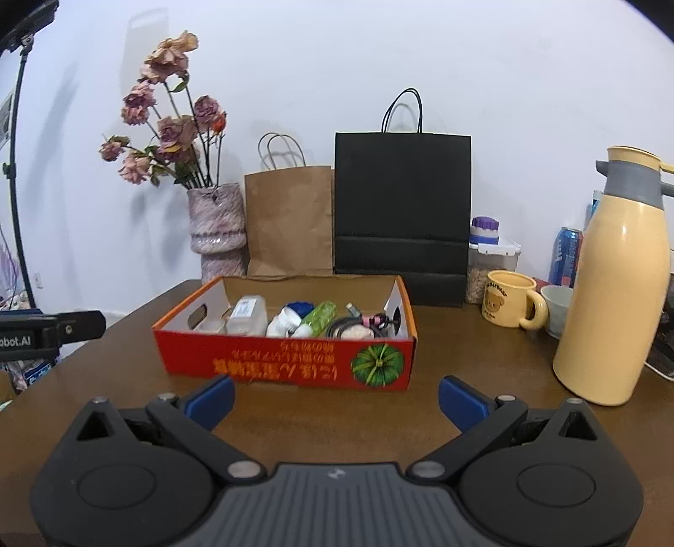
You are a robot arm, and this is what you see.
1. How far away does the surface at 580,190 sit from the point where this was shot?
532 millimetres.
2. How far away does the surface at 180,142 sit from the point where this was shot?
481 millimetres.
3. How far away does the surface at 439,343 sit from the point where this was shot?
453 millimetres.
4. How far away does the surface at 309,238 sit from the point where this was shot?
633 millimetres.
